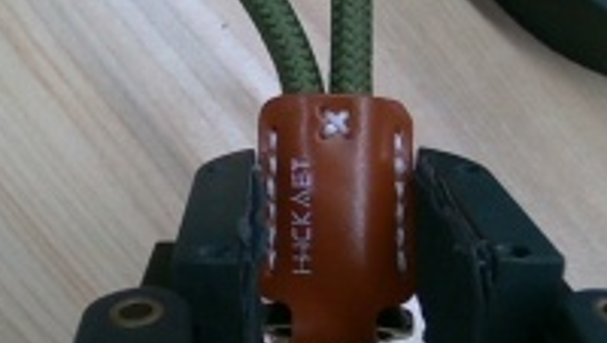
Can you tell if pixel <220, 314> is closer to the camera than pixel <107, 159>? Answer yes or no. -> yes
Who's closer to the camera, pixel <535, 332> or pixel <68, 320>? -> pixel <535, 332>
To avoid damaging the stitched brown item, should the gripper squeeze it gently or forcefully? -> Gently
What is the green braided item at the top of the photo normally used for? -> Tying, hanging or carrying things
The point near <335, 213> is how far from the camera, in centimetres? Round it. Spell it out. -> nine centimetres
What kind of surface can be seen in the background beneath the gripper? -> It is a light-coloured surface with a wood-grain pattern.
